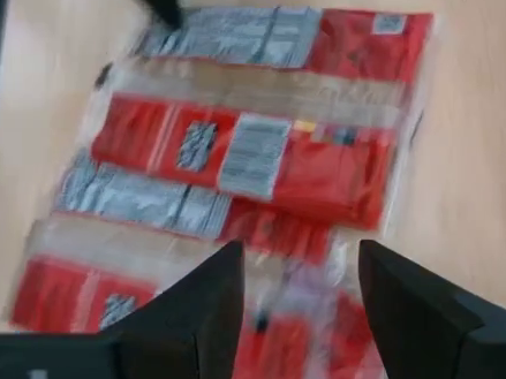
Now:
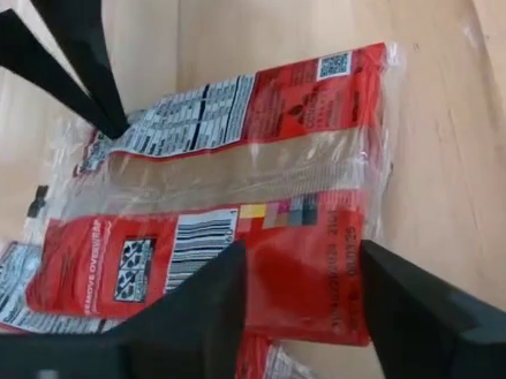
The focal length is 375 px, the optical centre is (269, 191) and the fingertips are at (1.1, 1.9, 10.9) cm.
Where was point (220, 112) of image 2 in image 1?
[286, 37]
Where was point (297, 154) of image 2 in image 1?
[347, 90]
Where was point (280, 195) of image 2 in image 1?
[328, 120]
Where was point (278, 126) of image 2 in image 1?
[335, 64]
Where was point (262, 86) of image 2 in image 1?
[325, 25]
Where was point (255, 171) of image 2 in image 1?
[310, 94]
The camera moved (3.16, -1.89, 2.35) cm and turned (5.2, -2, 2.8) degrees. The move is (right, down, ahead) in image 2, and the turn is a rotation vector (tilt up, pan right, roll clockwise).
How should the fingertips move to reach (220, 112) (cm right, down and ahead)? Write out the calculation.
In image 1: (286, 37)
Lens distortion: small
Corrected for the turn = (286, 37) rotated by (-5.2, 2, -2.8) degrees = (292, 74)
Shift in x = 292 − 220 = 72 px
Pixels from centre = 292 − 269 = 23 px
Depth = (focal length × move right − pixels from centre × move ahead) ÷ shift = (375 × 3.16 − 23 × 2.35) ÷ 72 = (1185 − 54.05) ÷ 72 = 1130.95 ÷ 72 = 15.7 cm
Right of the camera = (x − centre x) × depth ÷ focal length = (220 − 269) × 15.7 ÷ 375 = -2.1 cm
Down from the camera = (y − centre y) × depth ÷ focal length = (112 − 191) × 15.7 ÷ 375 = -3.3 cm
From the fingertips = (right, down, depth) − fingertips = (-2.1, -3.3, 15.7) − (1.1, 1.9, 10.9) = (-3.2, -5.2, 4.8) cm
Would closing now pinch that exact spot? no
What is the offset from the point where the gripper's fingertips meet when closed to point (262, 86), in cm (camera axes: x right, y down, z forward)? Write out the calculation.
In image 1: (325, 25)
Lens distortion: small
Corrected for the turn = (325, 25) rotated by (-5.2, 2, -2.8) degrees = (329, 61)
Shift in x = 329 − 262 = 67 px
Pixels from centre = 329 − 269 = 60 px
Depth = (focal length × move right − pixels from centre × move ahead) ÷ shift = (375 × 3.16 − 60 × 2.35) ÷ 67 = (1185 − 141) ÷ 67 = 1044 ÷ 67 = 15.6 cm
Right of the camera = (x − centre x) × depth ÷ focal length = (262 − 269) × 15.6 ÷ 375 = -0.3 cm
Down from the camera = (y − centre y) × depth ÷ focal length = (86 − 191) × 15.6 ÷ 375 = -4.4 cm
From the fingertips = (right, down, depth) − fingertips = (-0.3, -4.4, 15.6) − (1.1, 1.9, 10.9) = (-1.4, -6.3, 4.7) cm
Would closing now pinch that exact spot? no
